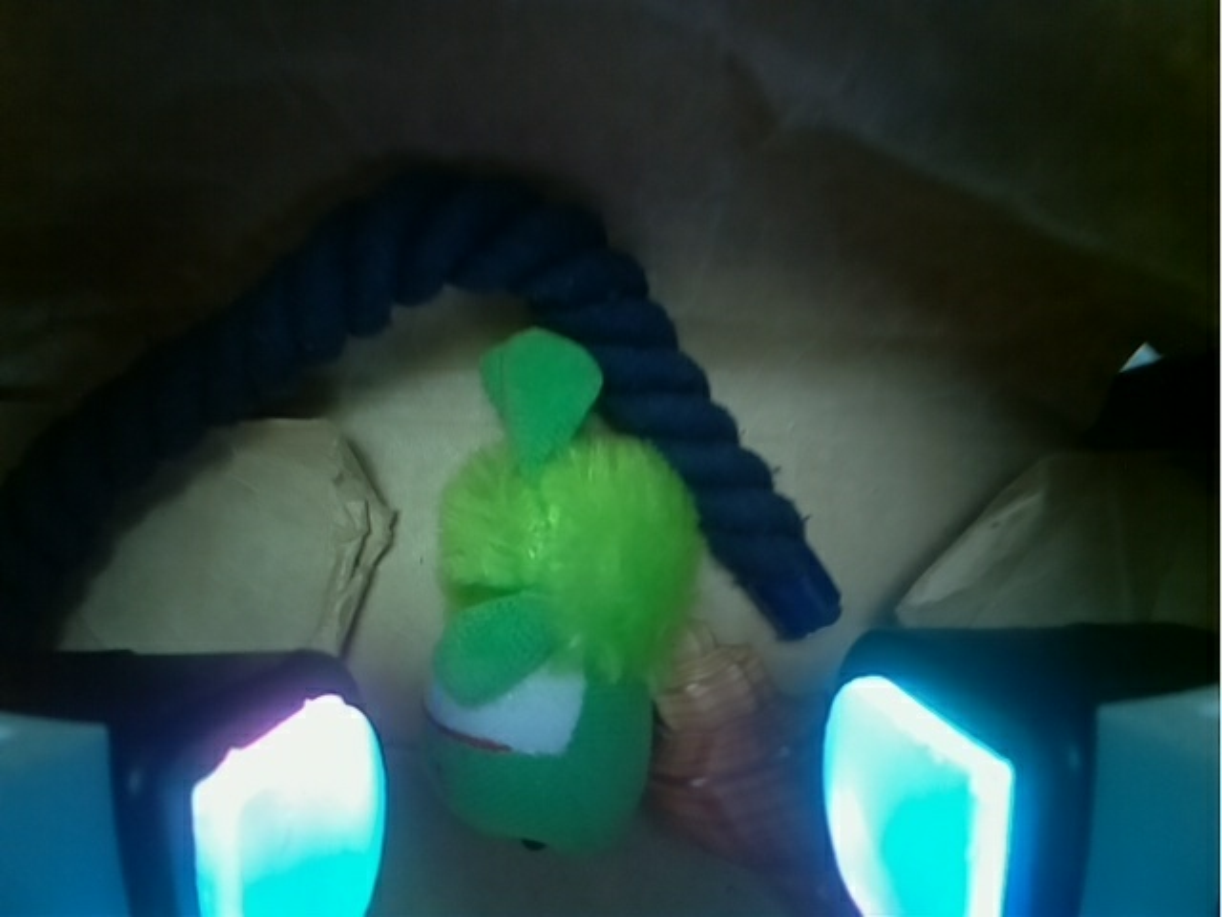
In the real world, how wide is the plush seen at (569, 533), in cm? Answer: I'd say 3.6 cm.
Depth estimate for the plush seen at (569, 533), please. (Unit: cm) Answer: The depth is 8.5 cm.
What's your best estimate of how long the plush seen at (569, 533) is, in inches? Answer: Maybe 2.3 in.
